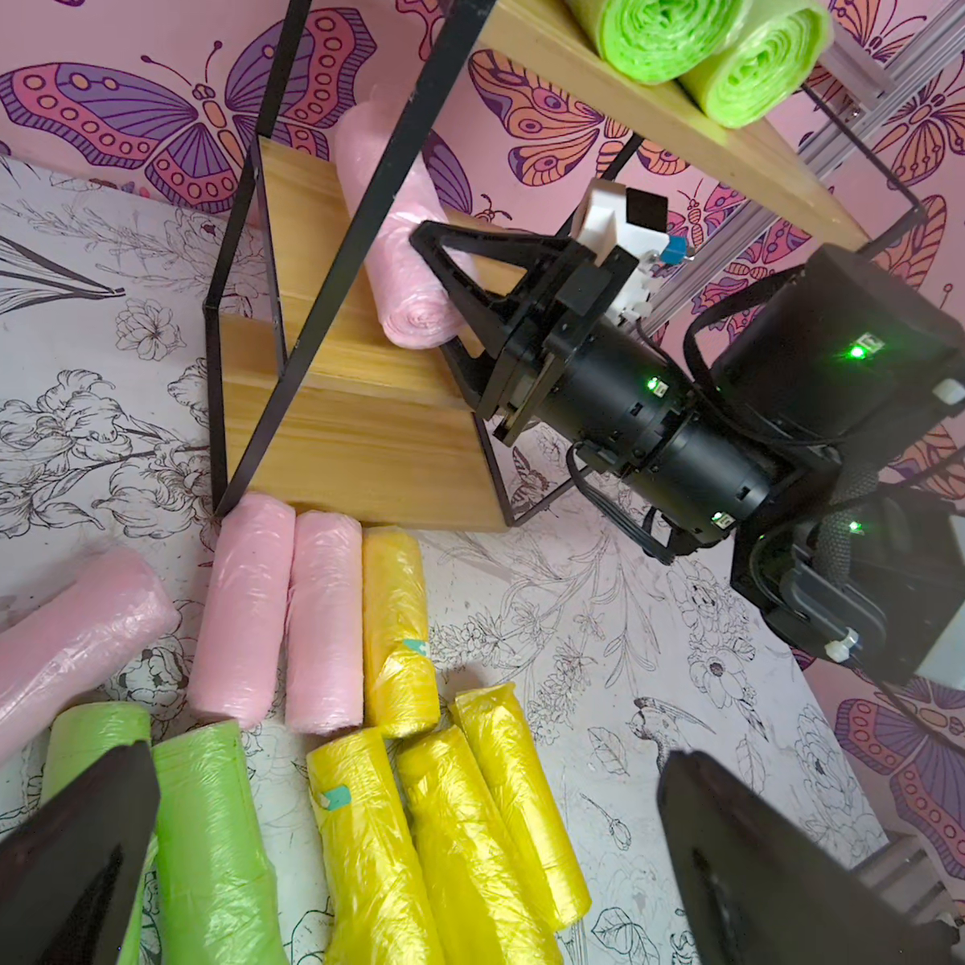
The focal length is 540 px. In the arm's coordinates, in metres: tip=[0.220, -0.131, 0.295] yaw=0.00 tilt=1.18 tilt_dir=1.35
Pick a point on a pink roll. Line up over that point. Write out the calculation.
Pink roll: pixel (411, 281)
Going straight down, the gripper lands at: (179, 866)
Offset right in the image ≈ 0.027 m
Offset up in the image ≈ 0.227 m
Image right, in the arm's axes = (cos(yaw), sin(yaw)) = (cos(0.00), sin(0.00)) = (1.000, 0.000)
Image up, in the arm's axes = (-sin(yaw), cos(yaw)) = (0.000, 1.000)
Move = offset right × image right + offset up × image up = 0.027 × (1.000, 0.000) + 0.227 × (0.000, 1.000) = (0.027, 0.227) m
Goal = tip + move = (0.220, -0.131) + (0.027, 0.227) = (0.247, 0.096) m
Distance to move = √(0.027² + 0.227²) = 0.229 m
Lined up to begin with (within 0.02 m)? 0.229 ≥ 0.02, so no
